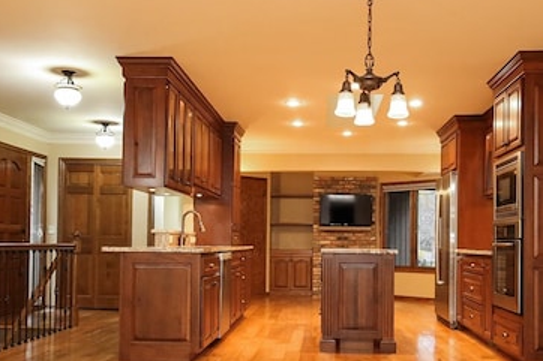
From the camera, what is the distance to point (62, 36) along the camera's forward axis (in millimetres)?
4501

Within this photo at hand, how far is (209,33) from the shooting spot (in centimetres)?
440

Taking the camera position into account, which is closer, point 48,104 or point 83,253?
point 48,104

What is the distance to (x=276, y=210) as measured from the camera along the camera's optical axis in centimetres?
1107

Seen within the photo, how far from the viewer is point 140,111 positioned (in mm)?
5013

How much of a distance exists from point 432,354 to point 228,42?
3.15 meters

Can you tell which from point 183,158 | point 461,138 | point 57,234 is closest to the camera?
point 183,158

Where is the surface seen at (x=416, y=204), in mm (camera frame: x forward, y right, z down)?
(9979, 2540, 428)

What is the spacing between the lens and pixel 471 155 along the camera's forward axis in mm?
6622

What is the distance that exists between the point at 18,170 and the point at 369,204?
5.73 m

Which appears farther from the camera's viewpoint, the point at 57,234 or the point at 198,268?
the point at 57,234

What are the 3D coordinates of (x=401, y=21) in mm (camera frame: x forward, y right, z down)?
(4074, 906, -1097)

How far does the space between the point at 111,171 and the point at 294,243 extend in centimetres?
395

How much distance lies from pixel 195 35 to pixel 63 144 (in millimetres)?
4669

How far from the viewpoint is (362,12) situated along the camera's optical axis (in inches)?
155

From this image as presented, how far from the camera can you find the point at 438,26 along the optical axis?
414cm

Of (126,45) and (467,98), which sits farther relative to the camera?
(467,98)

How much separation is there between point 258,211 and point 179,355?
6.18 meters

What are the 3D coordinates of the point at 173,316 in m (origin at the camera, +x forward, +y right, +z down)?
(4.54, -0.78, 1.09)

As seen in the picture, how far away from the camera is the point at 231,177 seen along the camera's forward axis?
7.32 metres

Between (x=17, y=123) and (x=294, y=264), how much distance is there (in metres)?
5.20

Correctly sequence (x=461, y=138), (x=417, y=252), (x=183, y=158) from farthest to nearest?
(x=417, y=252)
(x=461, y=138)
(x=183, y=158)

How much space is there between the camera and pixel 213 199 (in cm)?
732
